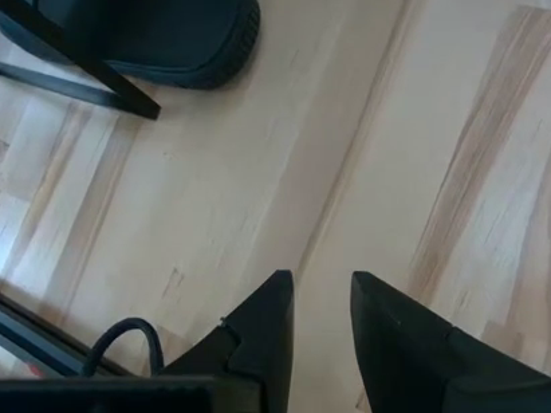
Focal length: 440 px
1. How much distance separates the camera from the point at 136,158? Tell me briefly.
Maybe 29.3 cm.
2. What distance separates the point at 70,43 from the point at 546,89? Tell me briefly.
25.0 cm or so.
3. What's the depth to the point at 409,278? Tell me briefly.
22.5 cm.
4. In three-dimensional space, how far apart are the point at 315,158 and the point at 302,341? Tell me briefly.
Looks like 10.3 cm.
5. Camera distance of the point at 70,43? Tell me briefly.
23.2 cm or so.
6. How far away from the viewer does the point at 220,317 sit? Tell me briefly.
Depth: 25.4 cm.
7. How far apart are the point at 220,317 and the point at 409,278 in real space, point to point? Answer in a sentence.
I get 11.0 cm.
